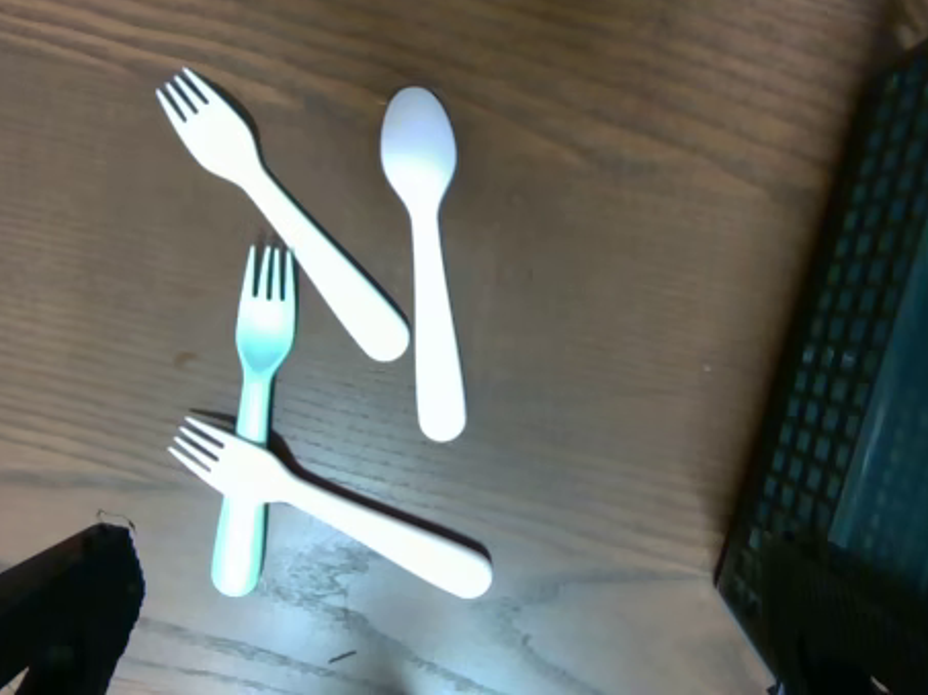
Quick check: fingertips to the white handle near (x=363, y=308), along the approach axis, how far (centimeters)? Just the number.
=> 20.5
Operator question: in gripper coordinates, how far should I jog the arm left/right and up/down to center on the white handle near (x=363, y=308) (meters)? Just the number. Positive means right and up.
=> [-0.034, -0.053]
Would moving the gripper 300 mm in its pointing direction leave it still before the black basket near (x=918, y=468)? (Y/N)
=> N
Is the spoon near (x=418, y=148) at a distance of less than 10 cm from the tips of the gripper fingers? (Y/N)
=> N
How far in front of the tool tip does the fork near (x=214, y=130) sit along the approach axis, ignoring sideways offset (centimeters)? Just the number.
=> 23.1
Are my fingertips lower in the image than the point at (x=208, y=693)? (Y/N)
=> N
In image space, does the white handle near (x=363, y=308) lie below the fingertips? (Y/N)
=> N
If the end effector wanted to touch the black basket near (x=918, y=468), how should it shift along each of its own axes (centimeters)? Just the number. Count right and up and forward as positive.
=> [23.0, -12.8, 18.4]
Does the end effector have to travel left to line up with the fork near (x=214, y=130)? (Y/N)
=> Y
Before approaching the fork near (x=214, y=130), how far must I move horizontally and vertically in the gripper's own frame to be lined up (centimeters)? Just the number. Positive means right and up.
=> [-10.0, 2.1]
